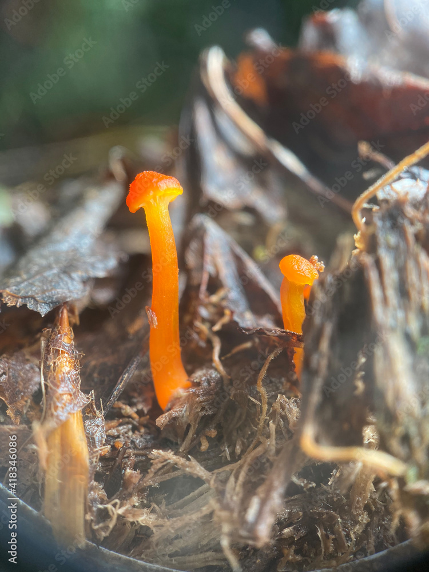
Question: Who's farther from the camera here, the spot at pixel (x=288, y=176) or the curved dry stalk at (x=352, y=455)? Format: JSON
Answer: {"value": "spot at pixel (x=288, y=176)"}

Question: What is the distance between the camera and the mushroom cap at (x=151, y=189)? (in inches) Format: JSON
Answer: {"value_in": 1.9}

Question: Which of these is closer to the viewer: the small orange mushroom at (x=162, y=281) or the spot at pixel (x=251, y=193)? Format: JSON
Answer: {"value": "small orange mushroom at (x=162, y=281)"}

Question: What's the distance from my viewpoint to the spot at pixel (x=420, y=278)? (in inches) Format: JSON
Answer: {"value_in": 1.6}

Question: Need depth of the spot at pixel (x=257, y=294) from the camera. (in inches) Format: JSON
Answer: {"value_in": 2.5}

